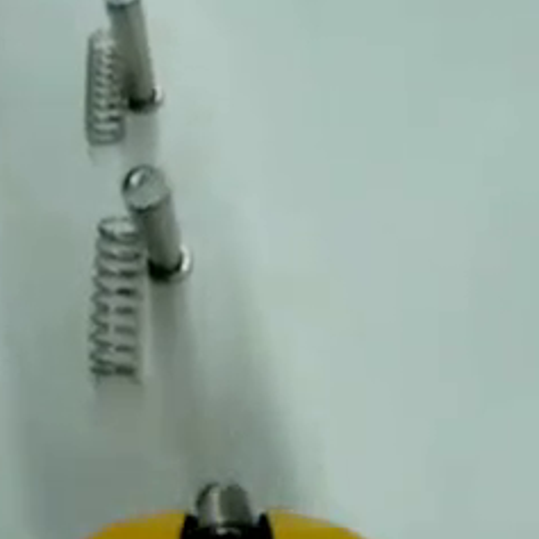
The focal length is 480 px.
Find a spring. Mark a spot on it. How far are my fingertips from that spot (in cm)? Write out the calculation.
Where the fingertips would meet: at (242, 506), depth: about 12.5 cm
Spring: at (117, 296), depth: about 16.1 cm
Ahead = object depth - fingertip depth = 16.1 - 12.5 = 3.6 cm
Right of the fingertips: about -4.2 cm
Down from the fingertips: about -5.9 cm
Total distance = sqrt(ahead^2 + right^2 + down^2) = sqrt(3.6^2 + (-4.2)^2 + (-5.9)^2) = 8.1 cm
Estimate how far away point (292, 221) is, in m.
0.171
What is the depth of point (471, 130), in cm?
18.6
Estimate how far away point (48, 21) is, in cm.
19.7
